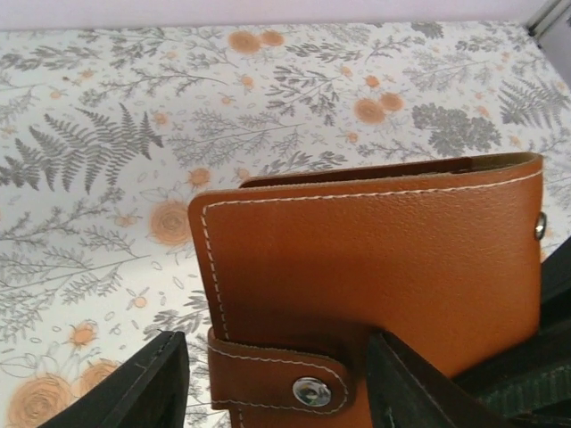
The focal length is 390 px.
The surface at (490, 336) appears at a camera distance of 3.8 inches.
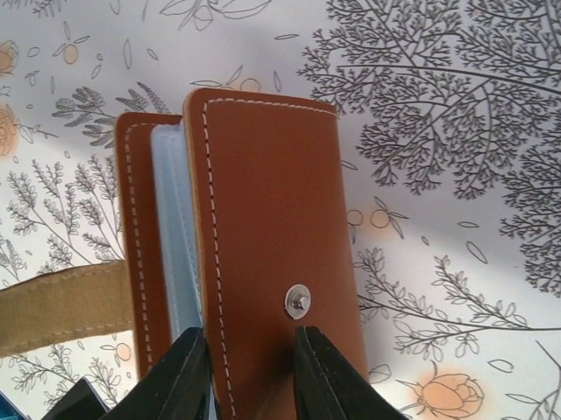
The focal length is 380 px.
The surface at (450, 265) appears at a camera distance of 5.3 inches.
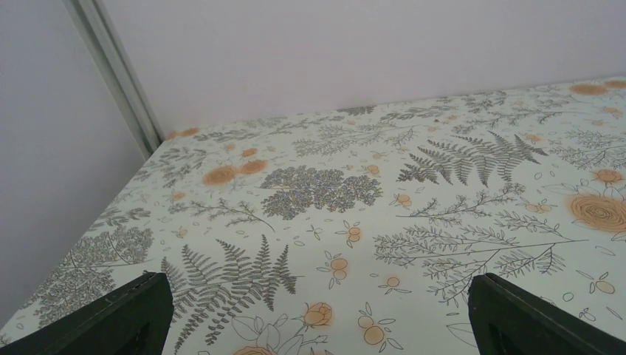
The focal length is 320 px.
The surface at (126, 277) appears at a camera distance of 10.5 inches.
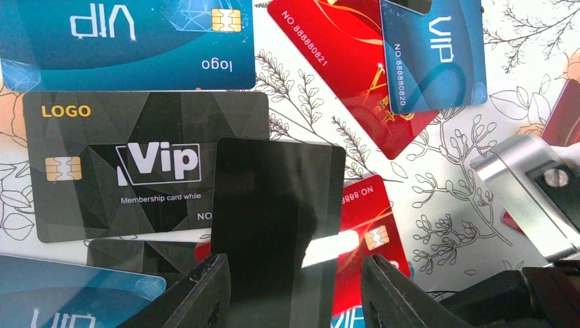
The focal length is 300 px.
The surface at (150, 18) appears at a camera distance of 4.3 inches.
